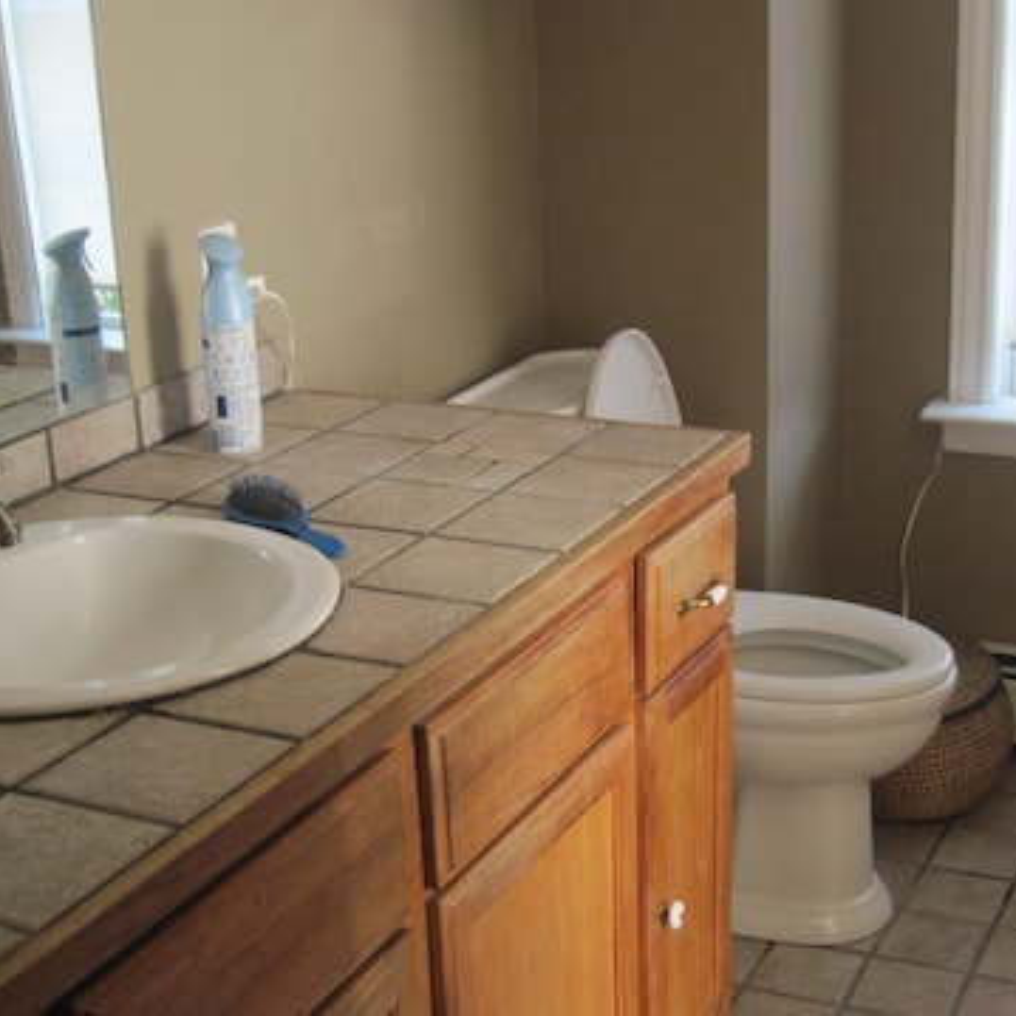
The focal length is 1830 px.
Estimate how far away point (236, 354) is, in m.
1.976
